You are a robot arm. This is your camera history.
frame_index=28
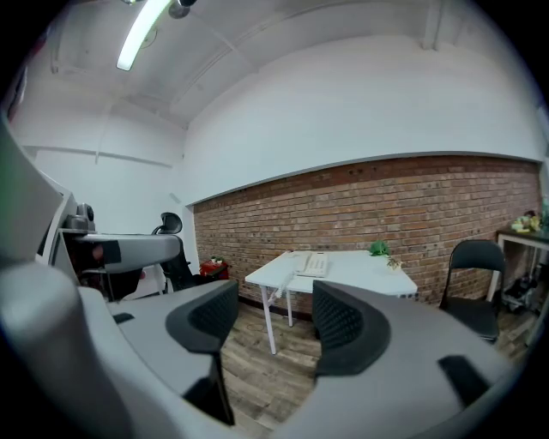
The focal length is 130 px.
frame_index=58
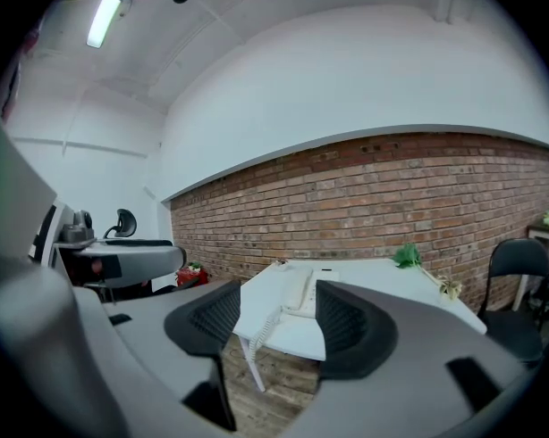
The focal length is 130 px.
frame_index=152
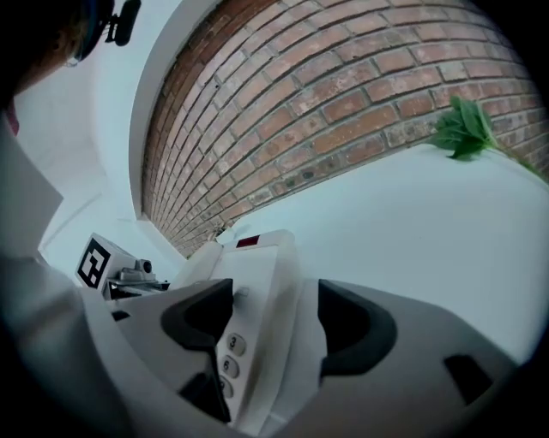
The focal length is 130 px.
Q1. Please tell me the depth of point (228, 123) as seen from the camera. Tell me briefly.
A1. I'd say 34.3 centimeters.

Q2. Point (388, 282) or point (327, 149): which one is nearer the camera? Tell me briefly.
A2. That would be point (388, 282).

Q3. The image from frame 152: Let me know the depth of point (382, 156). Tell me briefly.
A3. Maybe 25.0 centimeters.

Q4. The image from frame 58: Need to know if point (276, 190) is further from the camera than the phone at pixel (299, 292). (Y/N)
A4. Y.

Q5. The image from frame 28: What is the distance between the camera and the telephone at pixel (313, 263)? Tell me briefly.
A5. Roughly 65.9 centimeters from the viewpoint.

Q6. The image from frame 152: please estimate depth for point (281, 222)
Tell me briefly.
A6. 31.2 centimeters.

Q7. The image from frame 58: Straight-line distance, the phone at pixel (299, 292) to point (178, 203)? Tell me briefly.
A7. Around 178.7 centimeters, point to point.

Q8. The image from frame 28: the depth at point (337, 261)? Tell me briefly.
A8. The depth is 73.7 centimeters.

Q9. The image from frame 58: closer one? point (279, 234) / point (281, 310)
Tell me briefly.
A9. It's point (281, 310).

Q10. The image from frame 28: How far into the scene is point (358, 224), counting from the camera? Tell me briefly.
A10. Approximately 87.9 centimeters.

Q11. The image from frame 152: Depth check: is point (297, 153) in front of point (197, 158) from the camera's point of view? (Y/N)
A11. Y.

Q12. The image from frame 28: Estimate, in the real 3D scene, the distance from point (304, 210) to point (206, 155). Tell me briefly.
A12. About 152.5 centimeters, straight-line.

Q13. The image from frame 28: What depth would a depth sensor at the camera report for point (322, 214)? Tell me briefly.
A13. 101.9 centimeters from the camera.

